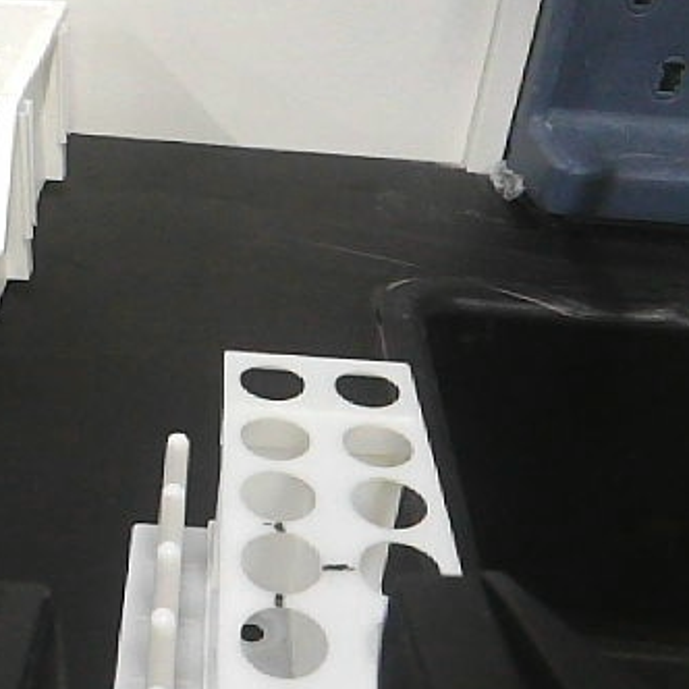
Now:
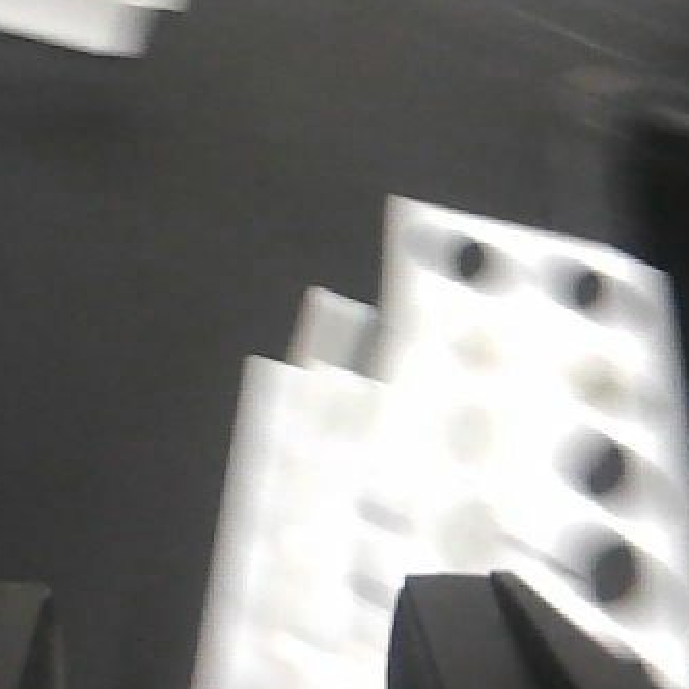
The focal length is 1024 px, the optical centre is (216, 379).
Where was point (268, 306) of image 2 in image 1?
[137, 486]
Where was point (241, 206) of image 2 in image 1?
[103, 415]
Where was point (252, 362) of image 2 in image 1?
[127, 531]
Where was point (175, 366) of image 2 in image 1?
[58, 546]
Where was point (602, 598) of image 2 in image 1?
hidden
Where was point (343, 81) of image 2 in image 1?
[179, 312]
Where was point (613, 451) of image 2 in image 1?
[406, 493]
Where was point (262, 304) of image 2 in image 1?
[131, 485]
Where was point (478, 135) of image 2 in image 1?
[298, 334]
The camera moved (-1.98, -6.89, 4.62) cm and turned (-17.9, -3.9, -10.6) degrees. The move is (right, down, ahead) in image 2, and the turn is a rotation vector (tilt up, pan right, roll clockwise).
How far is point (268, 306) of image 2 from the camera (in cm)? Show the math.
In image 1: (137, 486)
Lens distortion: small
Without the rotation = (137, 486) rotated by (17.9, 3.9, 10.6) degrees = (218, 154)
Parallax in y = 154 - 306 = -152 px
Pixels from centre = 154 - 379 = -225 px
Depth = (focal length * move down - pixels from centre * move ahead) / parallax = (1024 * (-6.89) - (-225) * 4.62) / (-152) = (-7055.36 - (-1039.5)) / (-152) = -6015.86 / (-152) = 39.6 cm
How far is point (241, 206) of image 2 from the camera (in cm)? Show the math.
In image 1: (103, 415)
Lens distortion: small
Without the rotation = (103, 415) rotated by (17.9, 3.9, 10.6) degrees = (196, 74)
Parallax in y = 74 - 206 = -132 px
Pixels from centre = 74 - 379 = -305 px
Depth = (focal length * move down - pixels from centre * move ahead) / parallax = (1024 * (-6.89) - (-305) * 4.62) / (-132) = (-7055.36 - (-1409.1)) / (-132) = -5646.26 / (-132) = 42.8 cm
